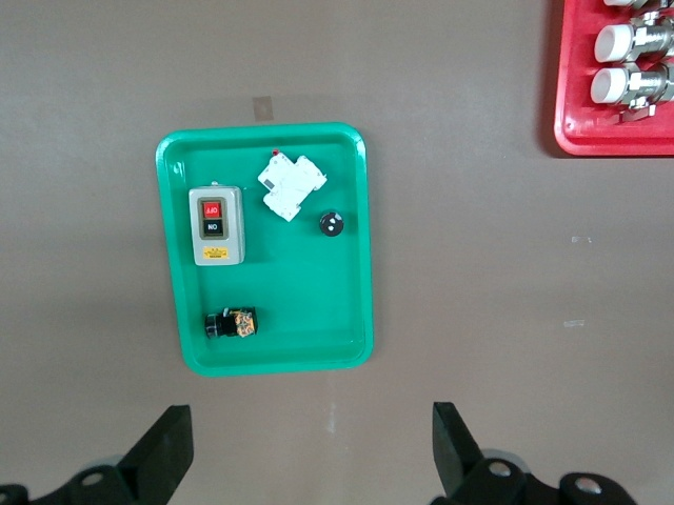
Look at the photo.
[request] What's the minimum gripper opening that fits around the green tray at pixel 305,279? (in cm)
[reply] 26.0 centimetres
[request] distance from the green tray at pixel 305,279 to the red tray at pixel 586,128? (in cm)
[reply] 42.8 centimetres
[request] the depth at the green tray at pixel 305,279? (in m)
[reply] 0.571 metres
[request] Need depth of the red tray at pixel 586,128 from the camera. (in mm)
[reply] 541 millimetres
